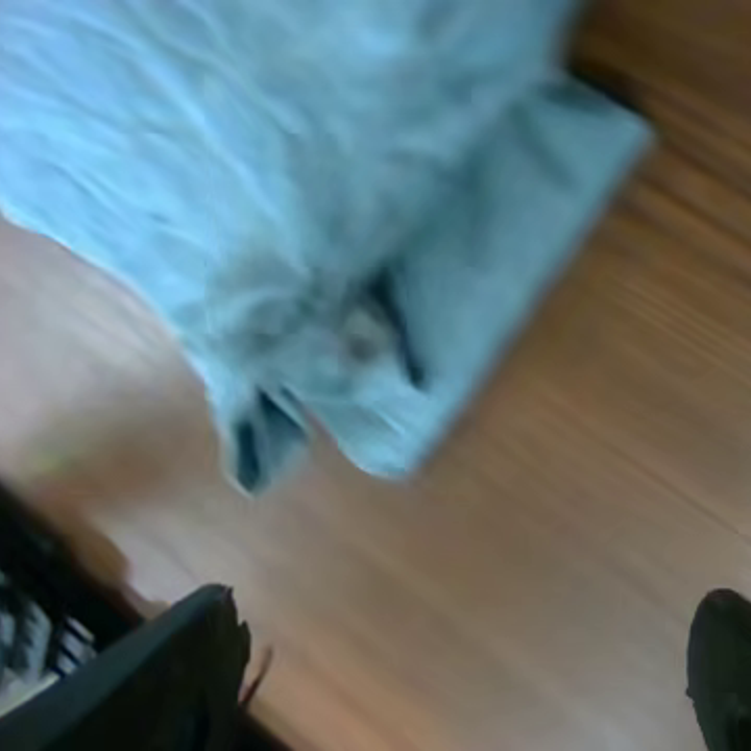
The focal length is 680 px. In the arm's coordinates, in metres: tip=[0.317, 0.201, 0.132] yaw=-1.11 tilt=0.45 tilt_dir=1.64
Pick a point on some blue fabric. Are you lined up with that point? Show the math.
Blue fabric: at (265, 149)
Spot straight below the gripper: (647, 376)
Error right in the picture ~ -0.113 m
Error up in the picture ~ 0.071 m
Picture right, in the arm's axes = (cos(yaw), sin(yaw)) = (cos(-1.11), sin(-1.11)) = (0.445, -0.896)
Picture up, in the arm's axes = (-sin(yaw), cos(yaw)) = (0.896, 0.445)
Move = error right * picture right + error up * picture up = -0.113 * (0.445, -0.896) + 0.071 * (0.896, 0.445) = (0.013, 0.133) m
Target = tip + move = (0.317, 0.201) + (0.013, 0.133) = (0.330, 0.334) m
Distance to move = sqrt(0.013**2 + 0.133**2) = 0.134 m
Lined up (within 0.02 m)? 0.134 >= 0.02, so no
